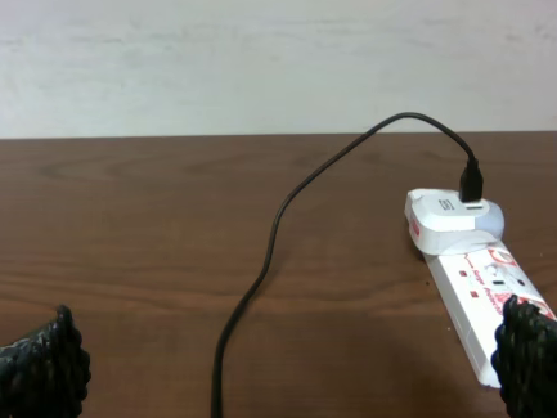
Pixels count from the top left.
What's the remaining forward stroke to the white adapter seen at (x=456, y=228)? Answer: About 213mm
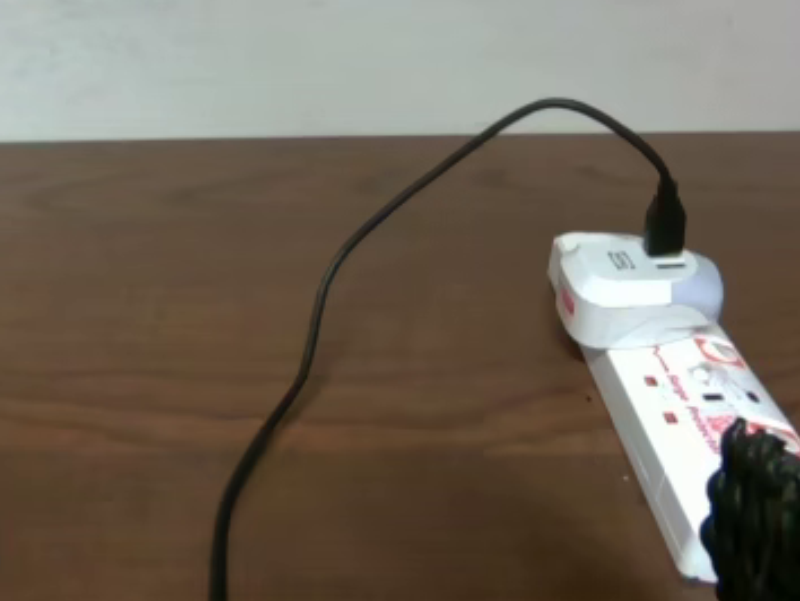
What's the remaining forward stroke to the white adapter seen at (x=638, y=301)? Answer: About 213mm
